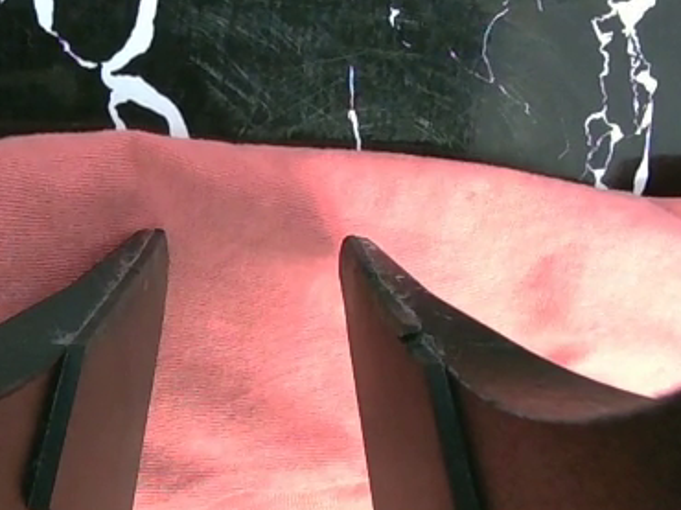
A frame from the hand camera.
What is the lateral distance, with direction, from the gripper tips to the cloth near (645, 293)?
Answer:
0.11 m right
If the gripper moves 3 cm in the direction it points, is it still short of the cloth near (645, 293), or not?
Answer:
nope
